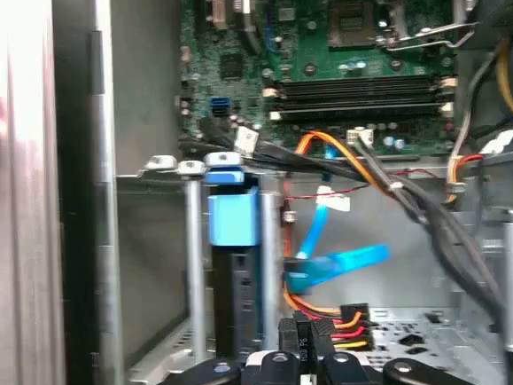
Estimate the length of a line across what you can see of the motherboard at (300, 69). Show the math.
Actual size ≈ 24.5 cm
Endpoints: (180, 69), (454, 69)
Apparent size = 454 − 180 = 274 px
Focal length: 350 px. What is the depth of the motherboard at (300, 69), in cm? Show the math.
Depth = focal length × actual size / apparent size = 350 × 24.5 / 274 = 31.3 cm
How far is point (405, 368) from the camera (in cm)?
10.7
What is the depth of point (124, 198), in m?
0.234
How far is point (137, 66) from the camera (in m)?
0.244
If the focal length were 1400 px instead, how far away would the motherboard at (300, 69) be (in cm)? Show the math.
Depth = focal length × actual size / apparent size = 1400 × 24.5 / 274 = 125.2 cm
